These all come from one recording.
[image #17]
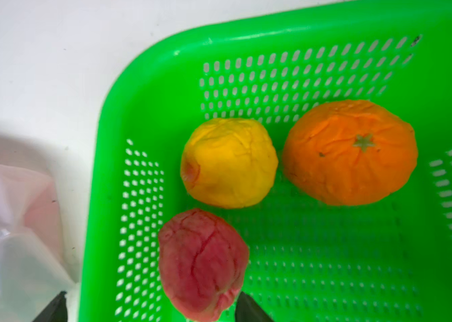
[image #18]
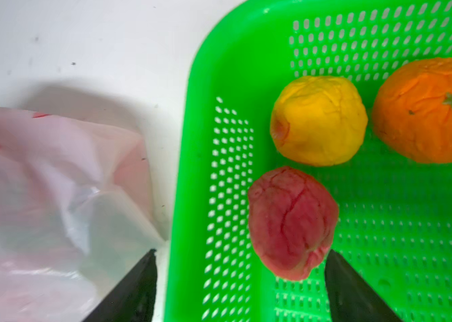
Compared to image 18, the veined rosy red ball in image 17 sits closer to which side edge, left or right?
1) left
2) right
1
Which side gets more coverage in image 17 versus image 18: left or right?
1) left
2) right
2
